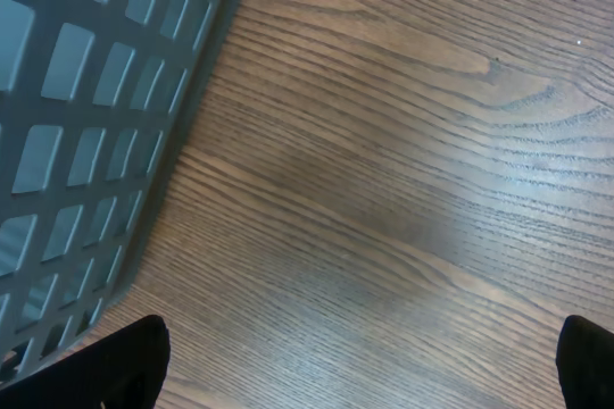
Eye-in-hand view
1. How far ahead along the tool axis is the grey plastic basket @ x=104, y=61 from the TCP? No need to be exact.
8 centimetres
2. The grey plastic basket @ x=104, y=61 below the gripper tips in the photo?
no
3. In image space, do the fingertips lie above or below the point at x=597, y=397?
above
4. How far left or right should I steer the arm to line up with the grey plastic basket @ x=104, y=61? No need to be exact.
10 centimetres left
